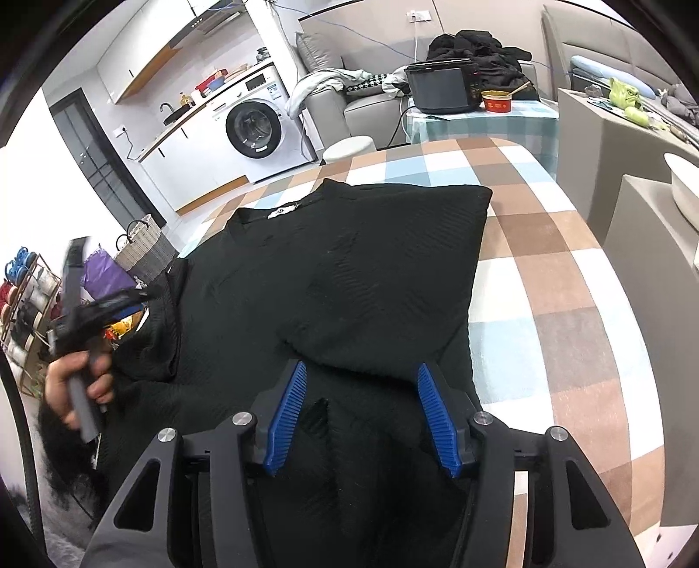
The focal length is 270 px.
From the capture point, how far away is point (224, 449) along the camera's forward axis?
0.201ft

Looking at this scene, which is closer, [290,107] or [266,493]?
[266,493]

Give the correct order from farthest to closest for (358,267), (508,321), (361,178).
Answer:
(361,178), (358,267), (508,321)

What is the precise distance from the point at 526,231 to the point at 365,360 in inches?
8.78

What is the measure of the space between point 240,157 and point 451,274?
2421 millimetres

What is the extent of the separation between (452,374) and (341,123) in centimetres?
184.7

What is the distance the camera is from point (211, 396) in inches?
8.58

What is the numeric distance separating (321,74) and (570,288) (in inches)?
76.05

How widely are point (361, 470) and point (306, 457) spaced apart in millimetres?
47

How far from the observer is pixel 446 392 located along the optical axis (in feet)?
0.31

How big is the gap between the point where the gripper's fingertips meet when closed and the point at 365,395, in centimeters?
6.7

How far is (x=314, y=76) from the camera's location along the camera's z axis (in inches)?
51.06

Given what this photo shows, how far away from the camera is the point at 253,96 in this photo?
1.48 metres

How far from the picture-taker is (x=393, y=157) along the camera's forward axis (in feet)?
1.47

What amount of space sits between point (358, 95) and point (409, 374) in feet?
6.32

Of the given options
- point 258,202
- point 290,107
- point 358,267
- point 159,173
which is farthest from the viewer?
point 159,173

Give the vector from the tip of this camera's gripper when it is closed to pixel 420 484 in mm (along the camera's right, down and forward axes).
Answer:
(36, 78, 8)

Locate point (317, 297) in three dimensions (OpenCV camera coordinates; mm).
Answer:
(-43, -5, 258)

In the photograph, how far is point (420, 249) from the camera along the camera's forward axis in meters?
0.25

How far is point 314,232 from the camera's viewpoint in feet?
1.14

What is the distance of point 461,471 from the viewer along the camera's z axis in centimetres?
6.5

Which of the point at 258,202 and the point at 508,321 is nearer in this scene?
the point at 508,321

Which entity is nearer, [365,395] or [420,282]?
[365,395]

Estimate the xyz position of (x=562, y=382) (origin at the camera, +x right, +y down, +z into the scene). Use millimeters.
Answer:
(151, 60, 154)

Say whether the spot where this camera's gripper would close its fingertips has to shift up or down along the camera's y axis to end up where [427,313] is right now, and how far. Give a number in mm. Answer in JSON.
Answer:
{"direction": "up", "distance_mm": 28}

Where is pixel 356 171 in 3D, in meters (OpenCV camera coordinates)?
(-0.011, -0.240, 0.451)

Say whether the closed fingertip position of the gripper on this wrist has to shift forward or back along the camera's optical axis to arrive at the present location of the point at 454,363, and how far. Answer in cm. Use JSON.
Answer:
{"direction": "forward", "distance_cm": 4.3}
